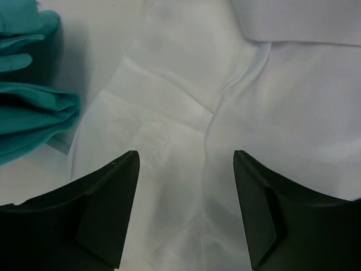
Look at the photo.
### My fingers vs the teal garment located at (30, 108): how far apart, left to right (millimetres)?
left 137

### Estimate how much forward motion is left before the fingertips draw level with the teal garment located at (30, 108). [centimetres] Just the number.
6.0

